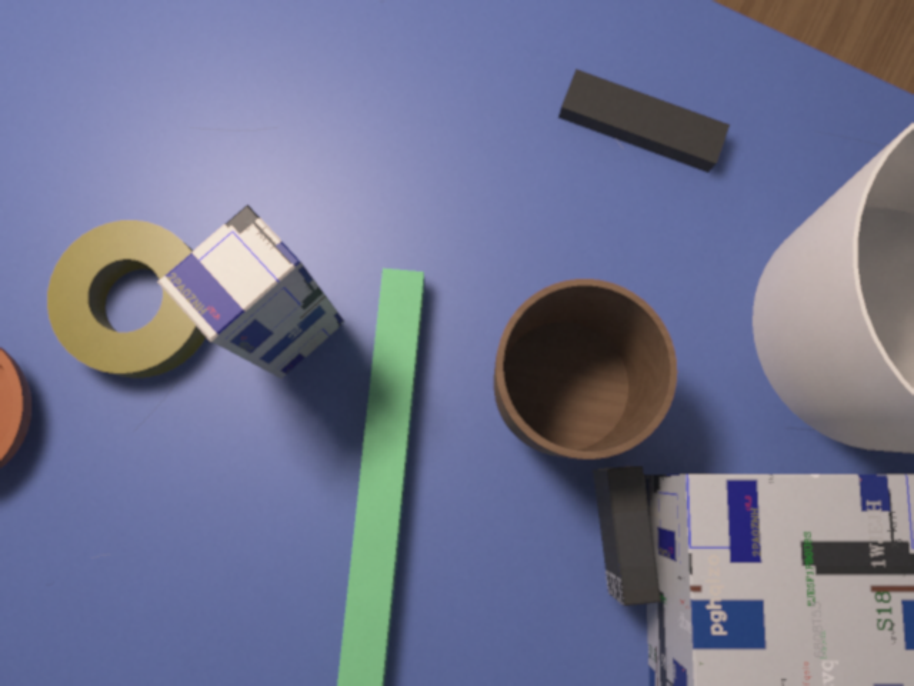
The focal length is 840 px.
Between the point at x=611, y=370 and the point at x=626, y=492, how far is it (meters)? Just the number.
0.062

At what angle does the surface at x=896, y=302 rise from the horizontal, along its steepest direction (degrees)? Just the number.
0

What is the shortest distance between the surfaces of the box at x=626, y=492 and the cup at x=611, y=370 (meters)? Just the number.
0.006

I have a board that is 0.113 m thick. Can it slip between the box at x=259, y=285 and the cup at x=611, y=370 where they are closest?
no

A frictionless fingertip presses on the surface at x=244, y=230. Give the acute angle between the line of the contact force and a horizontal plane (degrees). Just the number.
90

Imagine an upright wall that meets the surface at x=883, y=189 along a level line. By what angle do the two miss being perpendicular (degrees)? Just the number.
86

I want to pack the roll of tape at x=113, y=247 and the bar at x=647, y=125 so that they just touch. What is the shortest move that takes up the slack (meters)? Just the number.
0.174

